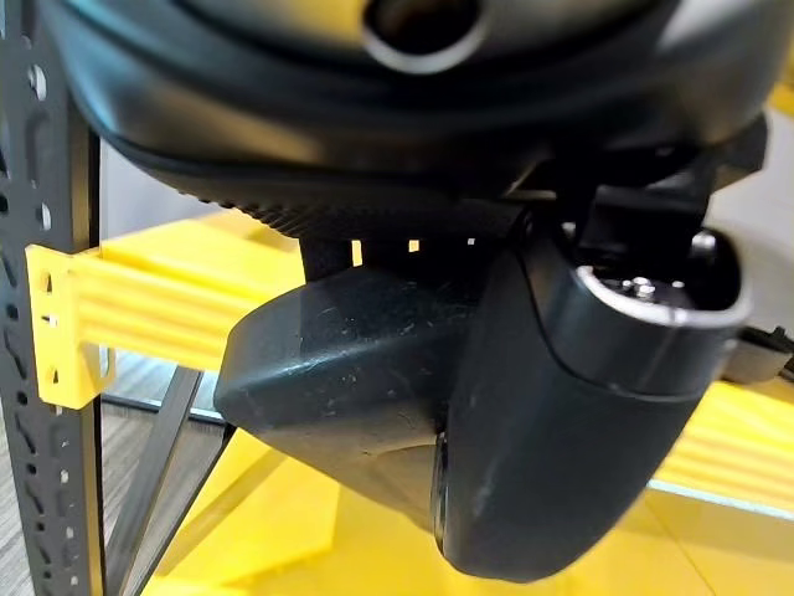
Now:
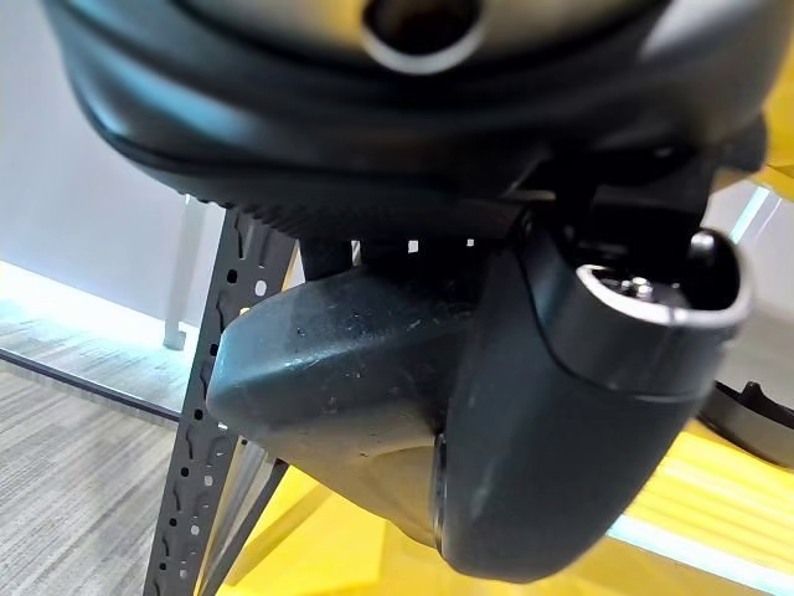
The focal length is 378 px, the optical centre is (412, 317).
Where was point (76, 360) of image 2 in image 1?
out of view
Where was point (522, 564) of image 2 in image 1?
on the gripper
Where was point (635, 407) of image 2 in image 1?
on the gripper
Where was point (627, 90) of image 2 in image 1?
on the gripper
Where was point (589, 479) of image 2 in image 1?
on the gripper
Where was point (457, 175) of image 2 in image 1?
on the gripper
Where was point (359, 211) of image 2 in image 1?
on the gripper
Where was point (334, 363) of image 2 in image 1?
moved
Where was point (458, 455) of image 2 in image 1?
on the gripper
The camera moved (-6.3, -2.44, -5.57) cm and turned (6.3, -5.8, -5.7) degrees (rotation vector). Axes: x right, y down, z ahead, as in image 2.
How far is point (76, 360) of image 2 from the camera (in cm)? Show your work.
Same point in image 1: out of view, so can't triangulate
Depth by eye ≈ 95.3 cm
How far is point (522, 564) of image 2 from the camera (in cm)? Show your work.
Same point in image 1: it moves with the camera, so can't triangulate
Depth by eye ≈ 8.4 cm
